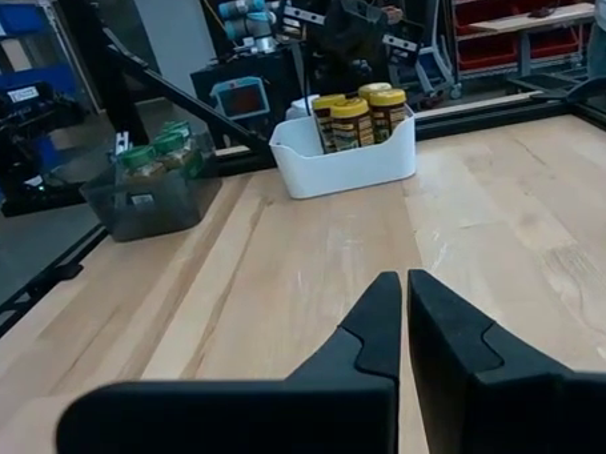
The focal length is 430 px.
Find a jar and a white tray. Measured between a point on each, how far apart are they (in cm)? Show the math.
Jar: at (350, 112), depth ≈ 54.4 cm
White tray: at (318, 173), depth ≈ 57.0 cm
Difference across the image ≈ 8.6 cm
Depth difference = 57.0 − 54.4 = 2.6 cm
Total distance = √(difference across the image² + depth difference²) = √(8.6² + 2.6²) = 9.0 cm
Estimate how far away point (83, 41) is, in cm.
64.6
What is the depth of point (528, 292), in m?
0.34
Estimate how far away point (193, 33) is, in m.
4.71
